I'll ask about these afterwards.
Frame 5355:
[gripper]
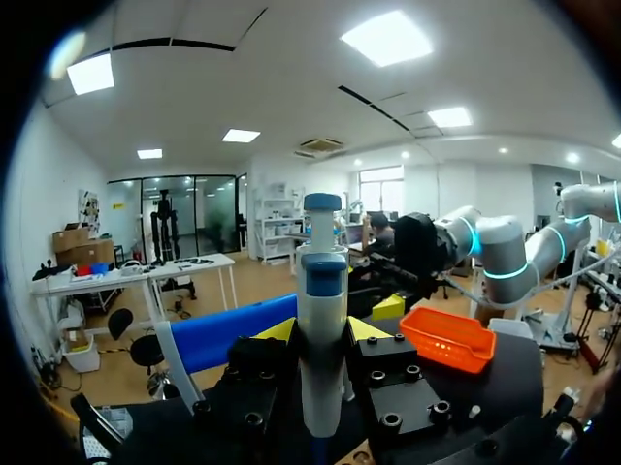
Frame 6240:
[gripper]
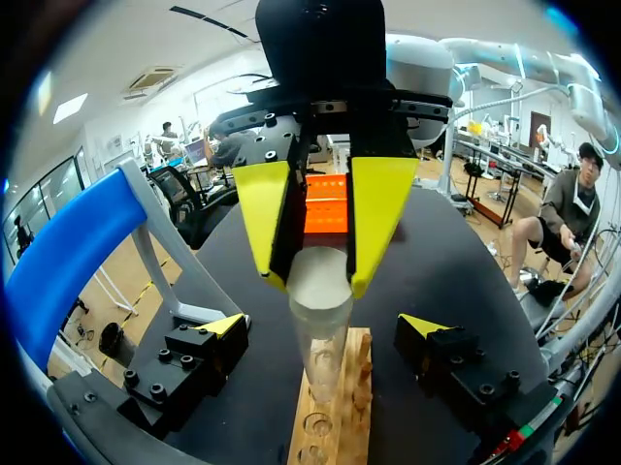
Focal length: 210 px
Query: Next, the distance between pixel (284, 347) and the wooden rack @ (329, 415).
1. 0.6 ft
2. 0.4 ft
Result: 2.
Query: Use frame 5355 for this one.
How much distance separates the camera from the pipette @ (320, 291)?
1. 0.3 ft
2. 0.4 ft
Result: 1.
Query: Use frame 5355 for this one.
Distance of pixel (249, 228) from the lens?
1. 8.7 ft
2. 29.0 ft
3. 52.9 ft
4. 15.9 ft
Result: 4.
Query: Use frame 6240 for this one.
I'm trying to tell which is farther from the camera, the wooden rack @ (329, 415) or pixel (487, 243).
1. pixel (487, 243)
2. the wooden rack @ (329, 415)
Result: 1.
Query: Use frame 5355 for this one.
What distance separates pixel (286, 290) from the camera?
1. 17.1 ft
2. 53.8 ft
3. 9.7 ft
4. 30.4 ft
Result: 3.
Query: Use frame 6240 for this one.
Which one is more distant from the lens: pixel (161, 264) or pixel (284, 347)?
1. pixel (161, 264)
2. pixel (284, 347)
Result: 1.
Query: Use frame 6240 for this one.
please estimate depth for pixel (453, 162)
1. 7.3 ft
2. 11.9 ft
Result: 2.
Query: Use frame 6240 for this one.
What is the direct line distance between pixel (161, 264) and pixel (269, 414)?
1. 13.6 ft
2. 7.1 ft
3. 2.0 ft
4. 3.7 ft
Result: 2.
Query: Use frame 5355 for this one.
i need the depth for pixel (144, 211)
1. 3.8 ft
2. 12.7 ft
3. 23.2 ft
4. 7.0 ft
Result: 2.
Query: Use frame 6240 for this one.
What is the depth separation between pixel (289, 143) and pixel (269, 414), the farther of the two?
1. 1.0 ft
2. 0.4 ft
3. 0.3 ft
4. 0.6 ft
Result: 3.
